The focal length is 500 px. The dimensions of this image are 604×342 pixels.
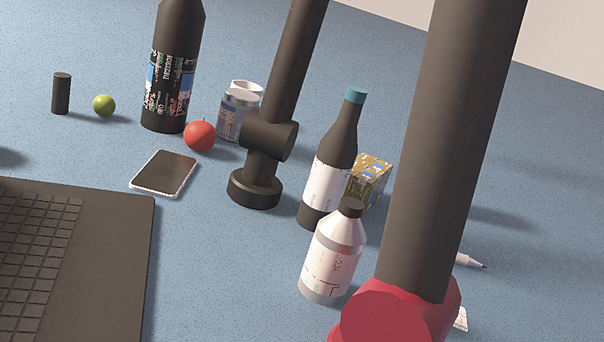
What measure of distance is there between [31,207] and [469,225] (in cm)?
75.5

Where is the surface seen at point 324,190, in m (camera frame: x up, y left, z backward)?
(-0.030, -0.034, -0.752)

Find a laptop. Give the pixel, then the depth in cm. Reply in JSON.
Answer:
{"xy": [38, 265], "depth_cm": 52.8}

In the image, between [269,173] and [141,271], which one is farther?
[269,173]

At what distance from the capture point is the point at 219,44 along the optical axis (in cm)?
183.9

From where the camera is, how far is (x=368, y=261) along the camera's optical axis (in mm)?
748

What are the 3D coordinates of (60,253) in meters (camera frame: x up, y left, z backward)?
(-0.094, 0.273, -0.554)

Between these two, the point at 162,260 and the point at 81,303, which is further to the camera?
the point at 162,260

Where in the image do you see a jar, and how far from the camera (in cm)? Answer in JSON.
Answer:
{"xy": [234, 112], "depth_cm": 98.4}

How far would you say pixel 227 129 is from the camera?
39.36 inches

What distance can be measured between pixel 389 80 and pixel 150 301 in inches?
68.24

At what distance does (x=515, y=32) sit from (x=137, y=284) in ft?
1.47

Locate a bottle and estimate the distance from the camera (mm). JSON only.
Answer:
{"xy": [332, 163], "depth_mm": 734}

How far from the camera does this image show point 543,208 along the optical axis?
1.18 m

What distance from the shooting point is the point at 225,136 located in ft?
3.30

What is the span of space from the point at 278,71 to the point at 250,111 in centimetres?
7.8

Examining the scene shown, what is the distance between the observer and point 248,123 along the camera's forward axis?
0.76 meters

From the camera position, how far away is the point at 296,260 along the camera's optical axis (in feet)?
2.29

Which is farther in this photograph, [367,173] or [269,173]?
[367,173]

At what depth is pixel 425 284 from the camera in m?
0.45
